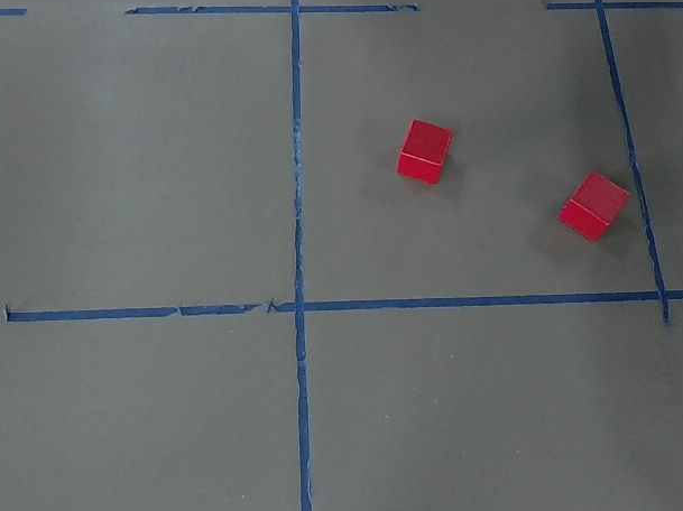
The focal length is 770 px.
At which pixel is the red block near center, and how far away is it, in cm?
(424, 152), 86.3 cm
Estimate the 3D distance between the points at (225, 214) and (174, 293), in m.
0.106
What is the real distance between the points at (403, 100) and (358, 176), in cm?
11.9
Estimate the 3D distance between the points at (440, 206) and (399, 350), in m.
0.175
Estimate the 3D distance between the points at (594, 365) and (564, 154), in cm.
25.7
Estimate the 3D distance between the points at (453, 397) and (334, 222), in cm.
23.2
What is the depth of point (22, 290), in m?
0.831
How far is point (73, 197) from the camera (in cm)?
87.6
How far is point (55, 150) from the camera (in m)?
0.900
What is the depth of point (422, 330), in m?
0.830
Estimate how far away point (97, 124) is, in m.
0.919
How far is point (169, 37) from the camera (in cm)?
97.2
